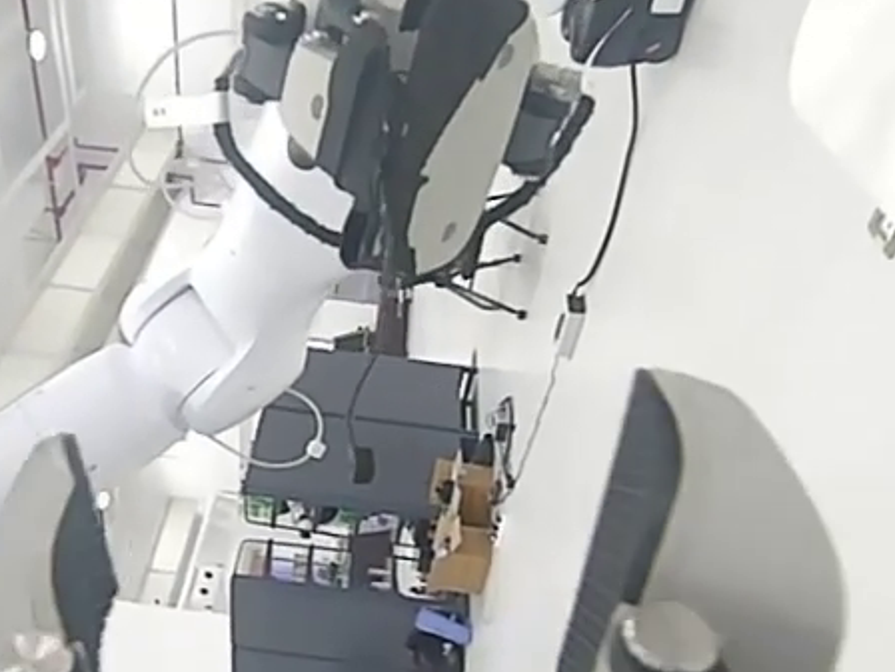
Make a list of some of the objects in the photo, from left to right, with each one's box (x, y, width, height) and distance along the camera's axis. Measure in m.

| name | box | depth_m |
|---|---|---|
| cardboard box | [426, 512, 69, 84] | 5.014 |
| cardboard box | [432, 458, 65, 72] | 5.079 |

